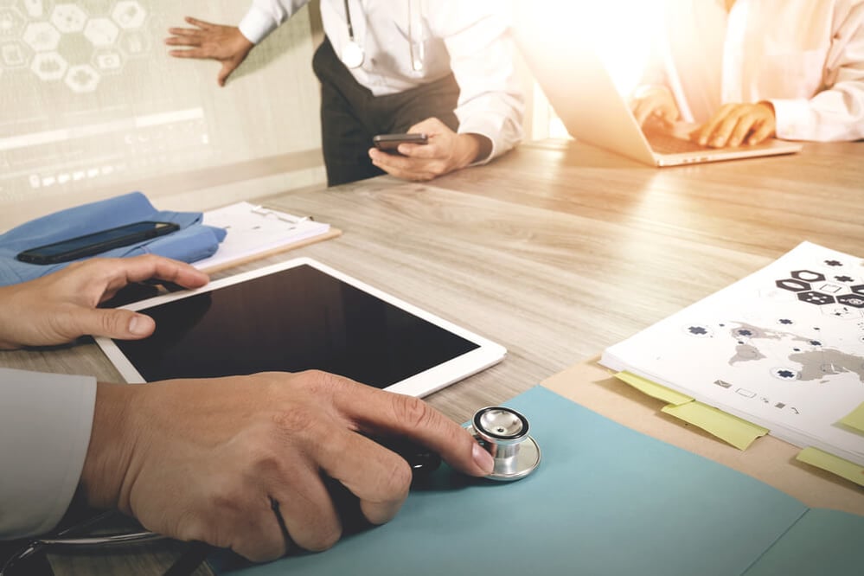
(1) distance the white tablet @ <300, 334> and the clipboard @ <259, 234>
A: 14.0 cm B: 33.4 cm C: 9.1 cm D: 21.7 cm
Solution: D
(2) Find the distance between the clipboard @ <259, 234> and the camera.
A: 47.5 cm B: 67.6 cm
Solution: B
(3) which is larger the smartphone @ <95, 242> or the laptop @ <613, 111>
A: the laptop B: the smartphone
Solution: A
